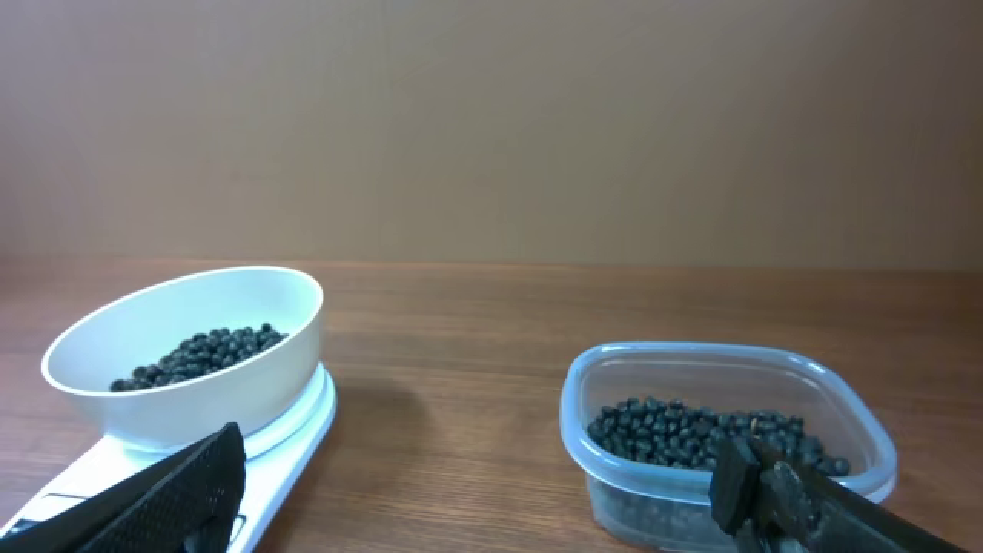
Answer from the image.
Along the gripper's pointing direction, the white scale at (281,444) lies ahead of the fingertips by 18.3 cm.
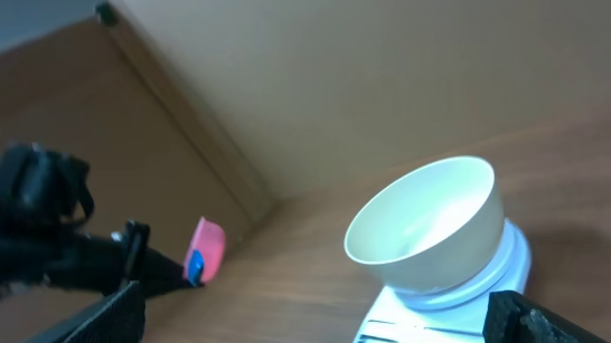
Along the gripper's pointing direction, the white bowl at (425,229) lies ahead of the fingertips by 29.7 cm.
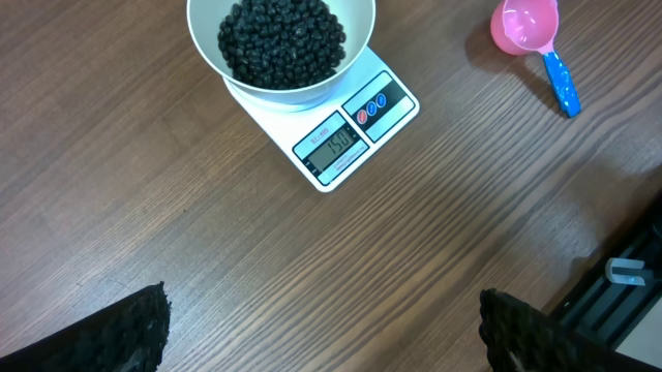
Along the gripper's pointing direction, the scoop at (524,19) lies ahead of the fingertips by 36.2 cm.
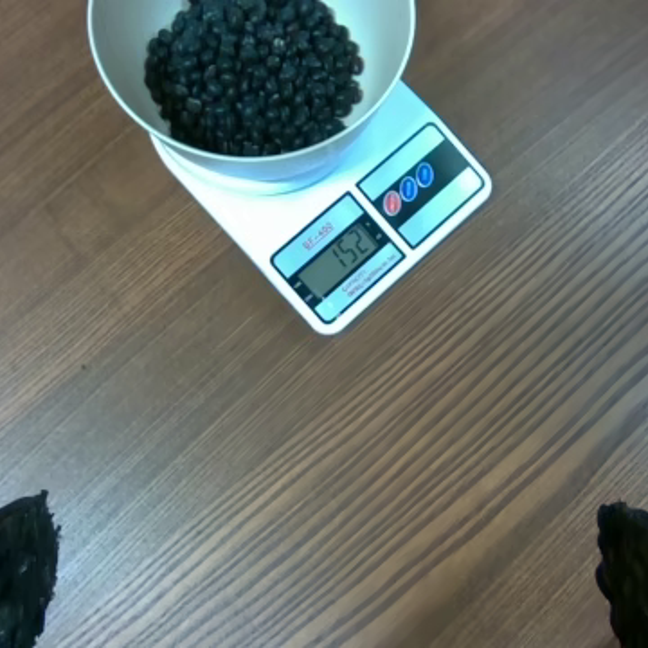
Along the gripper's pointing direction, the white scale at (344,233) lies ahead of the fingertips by 28.2 cm.
